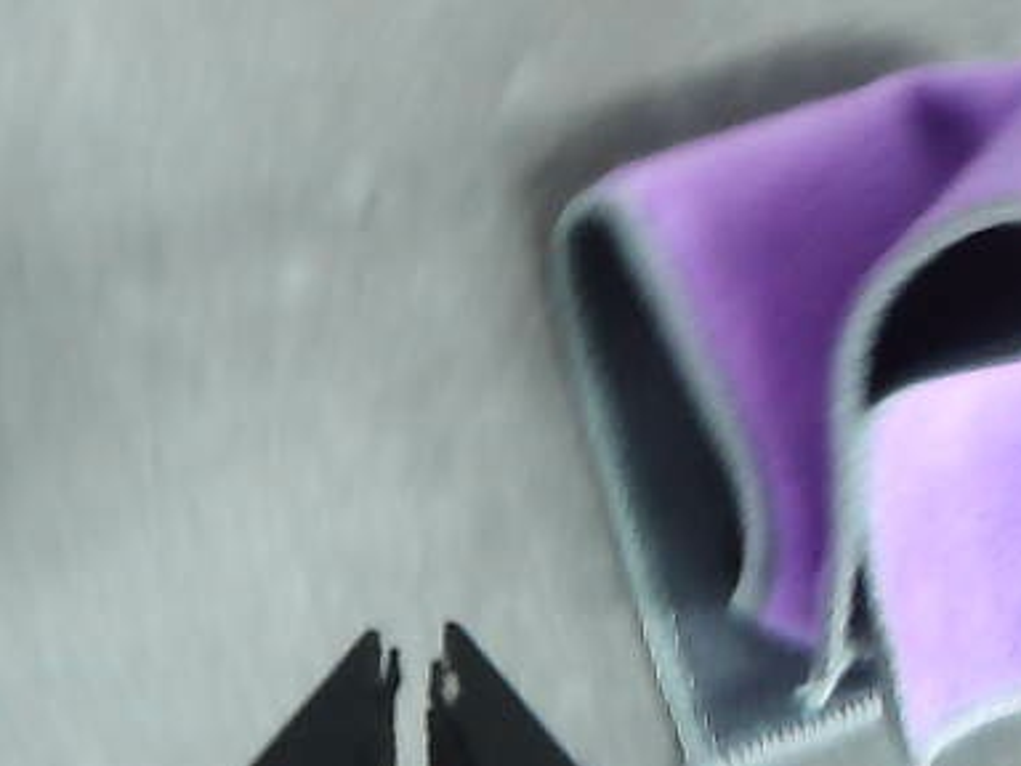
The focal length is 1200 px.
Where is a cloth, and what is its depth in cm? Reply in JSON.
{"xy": [857, 328], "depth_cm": 20.2}
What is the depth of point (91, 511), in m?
0.218
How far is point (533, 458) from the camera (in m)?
0.246
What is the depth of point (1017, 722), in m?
0.280
